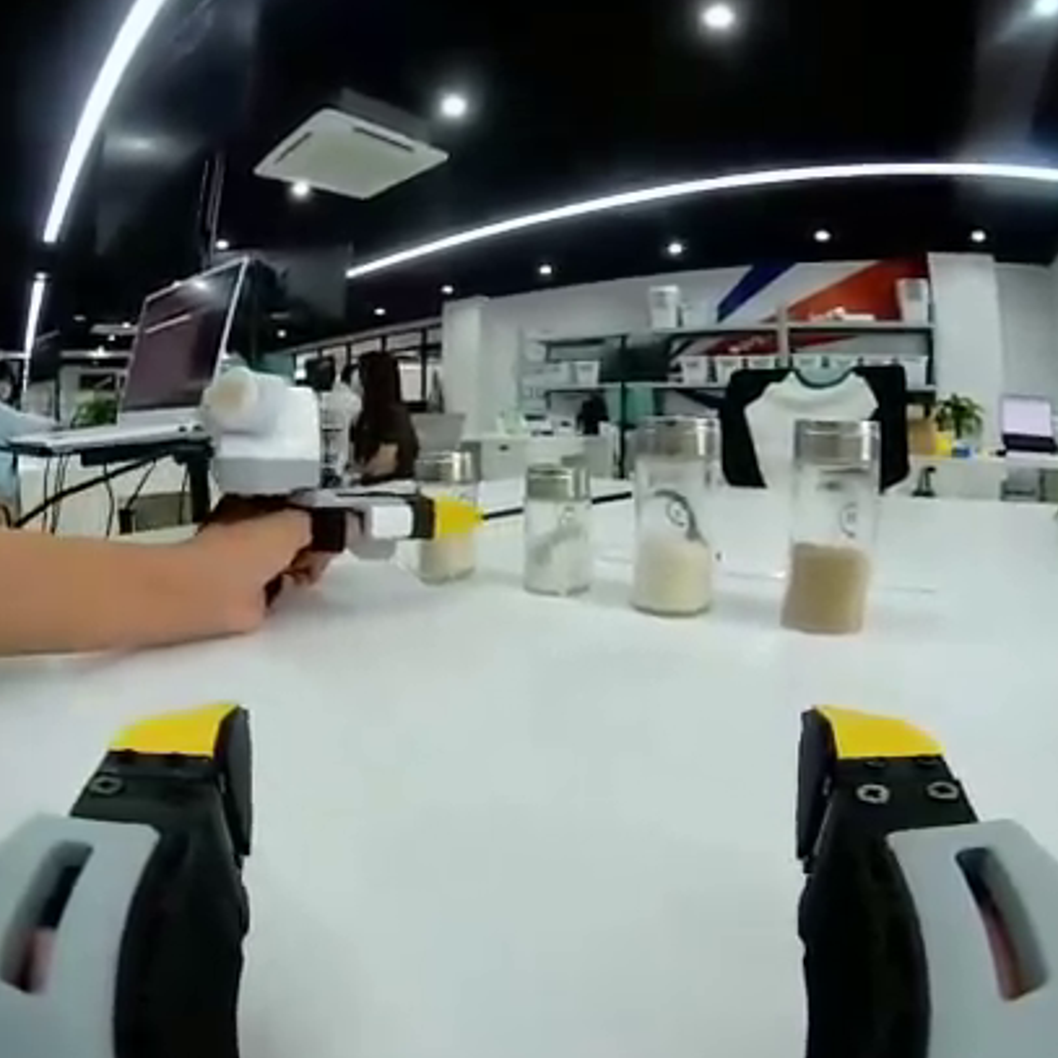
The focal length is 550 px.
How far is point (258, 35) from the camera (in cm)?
47.9
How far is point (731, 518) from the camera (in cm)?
66.0
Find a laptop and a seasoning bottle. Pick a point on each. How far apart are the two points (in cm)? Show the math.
Laptop: at (180, 339), depth ≈ 70.3 cm
Seasoning bottle: at (677, 451), depth ≈ 31.3 cm
Offset in the image plane ≈ 64.5 cm
Depth offset = 70.3 − 31.3 = 39.0 cm
Total distance = √(offset in the image plane² + depth offset²) = √(64.5² + 39.0²) = 75.4 cm
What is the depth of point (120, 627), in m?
0.22
